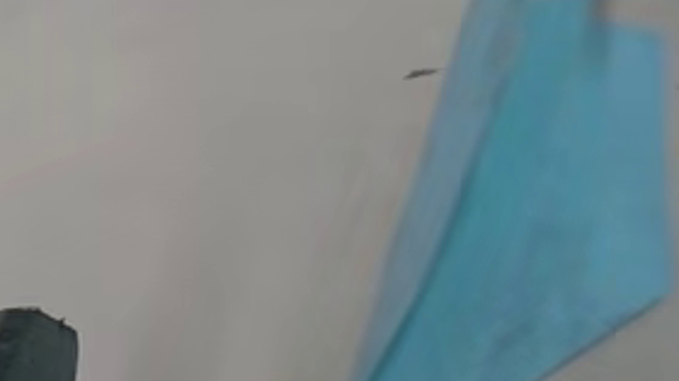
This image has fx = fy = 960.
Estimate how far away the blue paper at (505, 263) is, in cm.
17.6
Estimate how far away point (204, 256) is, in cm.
18.8
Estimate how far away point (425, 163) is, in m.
0.19
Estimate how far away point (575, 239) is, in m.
0.18
